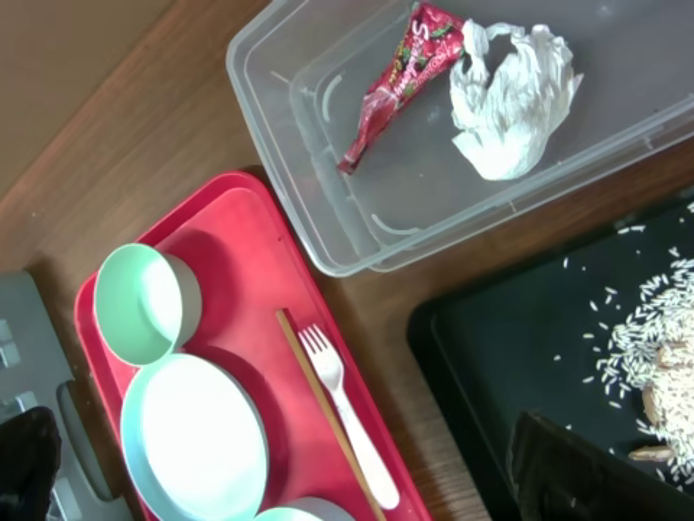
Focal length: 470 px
Operator: What's the spacing between the jaw tips and the wrapper at 402,78 (centimeters)?
Robot: about 32 centimeters
